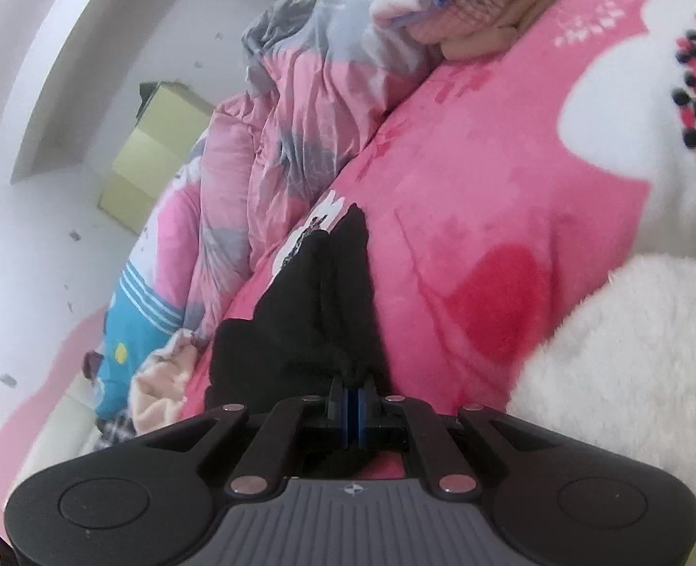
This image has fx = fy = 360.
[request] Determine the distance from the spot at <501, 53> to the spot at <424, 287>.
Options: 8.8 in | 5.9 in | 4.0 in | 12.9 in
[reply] 12.9 in
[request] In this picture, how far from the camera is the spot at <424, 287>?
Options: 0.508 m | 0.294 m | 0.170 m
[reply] 0.170 m
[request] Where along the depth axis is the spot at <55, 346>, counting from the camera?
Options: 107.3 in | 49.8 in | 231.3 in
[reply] 49.8 in
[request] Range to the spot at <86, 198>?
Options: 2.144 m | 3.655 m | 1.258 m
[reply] 2.144 m
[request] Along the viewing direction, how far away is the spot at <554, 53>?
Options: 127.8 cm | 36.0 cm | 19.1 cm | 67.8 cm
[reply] 19.1 cm
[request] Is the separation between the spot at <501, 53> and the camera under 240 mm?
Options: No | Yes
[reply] No
